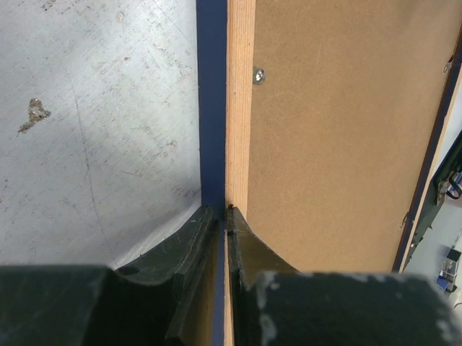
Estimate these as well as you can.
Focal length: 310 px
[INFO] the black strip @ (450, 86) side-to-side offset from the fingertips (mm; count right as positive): 242
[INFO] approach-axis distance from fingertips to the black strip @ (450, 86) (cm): 21.2
